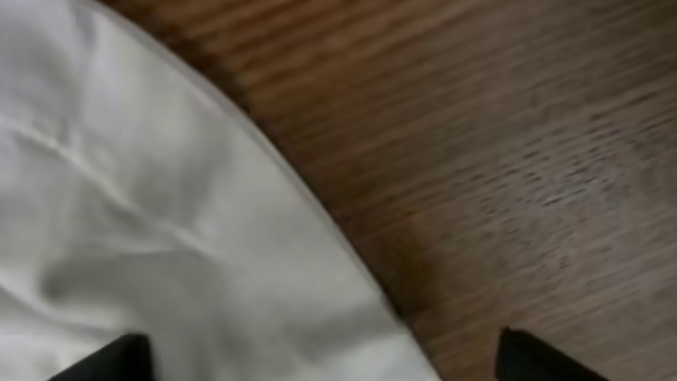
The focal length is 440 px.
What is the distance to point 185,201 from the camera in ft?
0.32

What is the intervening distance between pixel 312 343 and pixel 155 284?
41mm

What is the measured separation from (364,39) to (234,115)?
1.24 inches

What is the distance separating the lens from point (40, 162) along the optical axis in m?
0.09

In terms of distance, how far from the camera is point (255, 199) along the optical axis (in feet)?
0.32

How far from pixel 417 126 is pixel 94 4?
6.9cm

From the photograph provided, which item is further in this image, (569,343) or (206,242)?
(569,343)

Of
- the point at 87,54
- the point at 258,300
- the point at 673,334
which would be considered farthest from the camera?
the point at 673,334

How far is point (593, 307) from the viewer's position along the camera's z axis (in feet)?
0.39

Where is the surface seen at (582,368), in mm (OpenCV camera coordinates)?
(40, 29, 73)

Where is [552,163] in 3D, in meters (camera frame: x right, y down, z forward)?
(0.051, -0.006, 0.105)

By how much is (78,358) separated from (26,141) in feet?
0.17

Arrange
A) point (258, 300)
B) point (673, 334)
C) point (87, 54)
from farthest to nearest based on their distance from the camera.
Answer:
point (673, 334) → point (258, 300) → point (87, 54)

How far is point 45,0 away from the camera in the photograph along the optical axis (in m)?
0.08

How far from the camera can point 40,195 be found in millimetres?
91

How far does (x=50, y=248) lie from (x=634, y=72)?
13.7 cm

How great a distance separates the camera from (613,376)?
12.8 centimetres

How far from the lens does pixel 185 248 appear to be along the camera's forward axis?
9.9 centimetres

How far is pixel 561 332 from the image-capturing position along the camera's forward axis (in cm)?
12.1

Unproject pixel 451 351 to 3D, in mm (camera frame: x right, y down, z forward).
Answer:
(30, 43, 118)

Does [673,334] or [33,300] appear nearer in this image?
[33,300]

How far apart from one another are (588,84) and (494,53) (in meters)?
0.02

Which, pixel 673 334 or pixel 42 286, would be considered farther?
pixel 673 334
